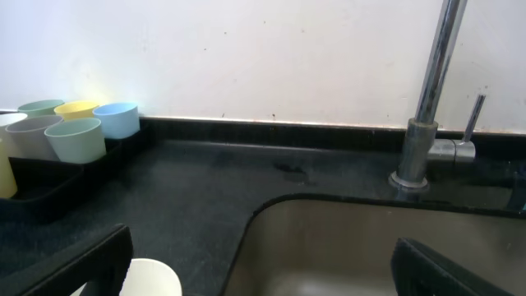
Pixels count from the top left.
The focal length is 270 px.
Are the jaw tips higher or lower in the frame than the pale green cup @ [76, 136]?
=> In the frame, the jaw tips appear lower than the pale green cup @ [76, 136].
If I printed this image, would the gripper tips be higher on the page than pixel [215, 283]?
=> Yes.
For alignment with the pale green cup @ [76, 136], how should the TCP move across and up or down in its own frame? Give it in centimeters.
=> Move 28.1 centimeters left and 9.3 centimeters down.
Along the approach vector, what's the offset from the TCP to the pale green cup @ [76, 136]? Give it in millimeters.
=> Something like 284 millimeters.
